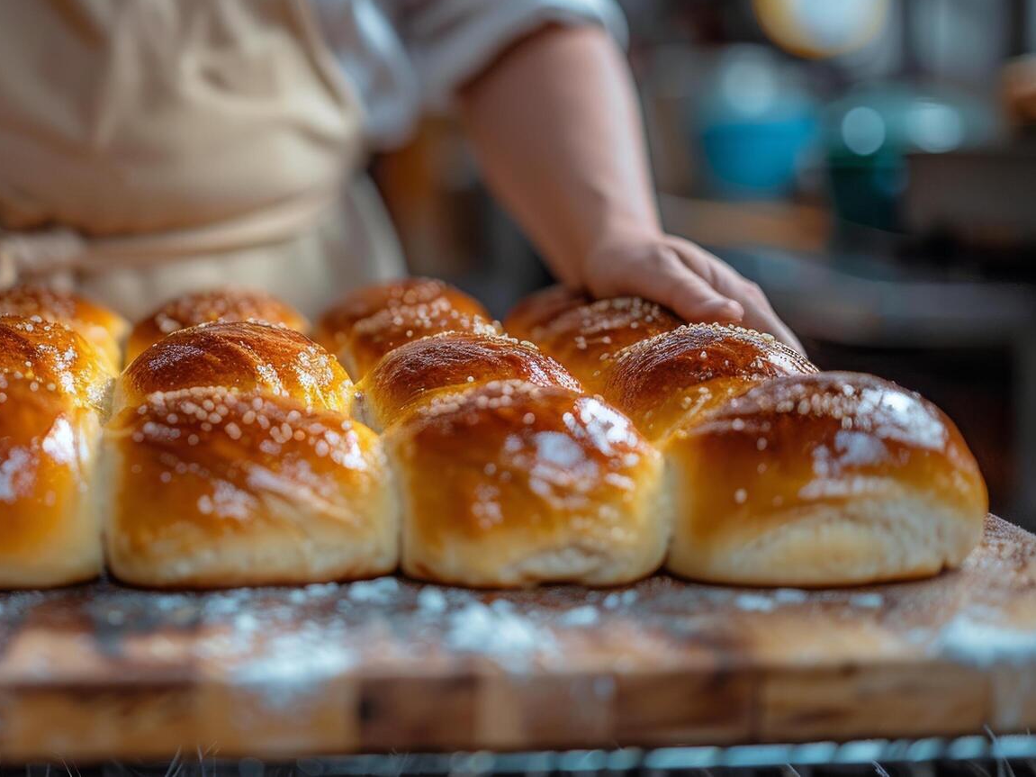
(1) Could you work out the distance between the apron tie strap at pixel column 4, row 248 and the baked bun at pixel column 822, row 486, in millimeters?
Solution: Between the apron tie strap at pixel column 4, row 248 and the baked bun at pixel column 822, row 486, the distance is 361 mm.
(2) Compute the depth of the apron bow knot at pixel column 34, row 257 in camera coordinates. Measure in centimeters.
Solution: The range from the camera to the apron bow knot at pixel column 34, row 257 is 73.2 cm.
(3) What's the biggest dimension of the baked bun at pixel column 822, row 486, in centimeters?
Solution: Tip to tip, the baked bun at pixel column 822, row 486 measures about 9.3 cm.
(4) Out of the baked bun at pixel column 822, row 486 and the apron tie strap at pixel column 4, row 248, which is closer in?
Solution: Of the baked bun at pixel column 822, row 486 and the apron tie strap at pixel column 4, row 248, the shallower in depth is the baked bun.
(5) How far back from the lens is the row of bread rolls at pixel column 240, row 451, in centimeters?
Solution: The z-distance from the camera to the row of bread rolls at pixel column 240, row 451 is 52.0 cm.
